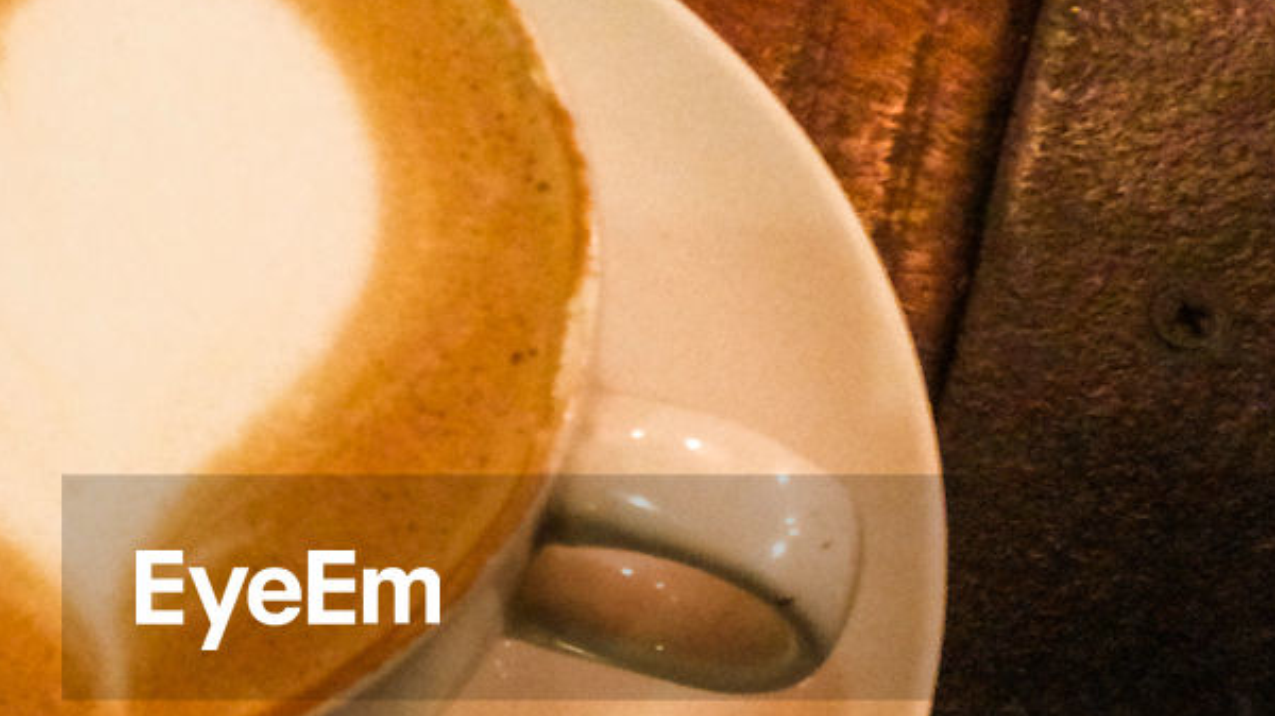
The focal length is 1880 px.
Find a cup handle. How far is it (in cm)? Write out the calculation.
Location: (691, 553)
Endpoints: (540, 519), (855, 585)
Span in pixels = √((855 − 540)² + (585 − 519)²) = 322 px
True span ≈ 2.6 cm
Distance = focal length × true span ÷ span in pixels = 1880 × 2.6 ÷ 322 = 15.2 cm
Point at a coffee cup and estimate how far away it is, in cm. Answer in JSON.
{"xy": [71, 321], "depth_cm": 15.8}
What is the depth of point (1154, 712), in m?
0.214
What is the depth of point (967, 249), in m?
0.228
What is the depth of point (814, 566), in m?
0.149
